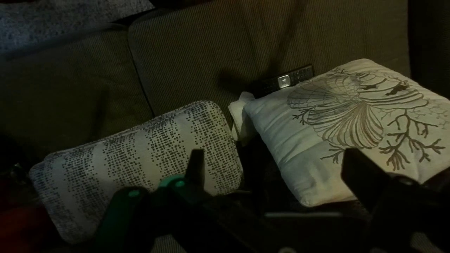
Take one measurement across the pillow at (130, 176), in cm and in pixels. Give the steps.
Actual size ≈ 55.3 cm
Opposite edges: (45, 207), (232, 140)
Apparent size = √((232 - 45)² + (207 - 140)²) = 199 px
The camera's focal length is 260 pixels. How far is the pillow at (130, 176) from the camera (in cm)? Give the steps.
Distance = focal length · actual size / apparent size = 260 · 55.3 / 199 = 72.3 cm
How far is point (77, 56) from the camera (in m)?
0.769
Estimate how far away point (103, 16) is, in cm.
113.2
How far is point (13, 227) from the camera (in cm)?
78.8
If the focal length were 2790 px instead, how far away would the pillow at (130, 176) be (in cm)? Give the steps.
Distance = focal length · actual size / apparent size = 2790 · 55.3 / 199 = 775.3 cm
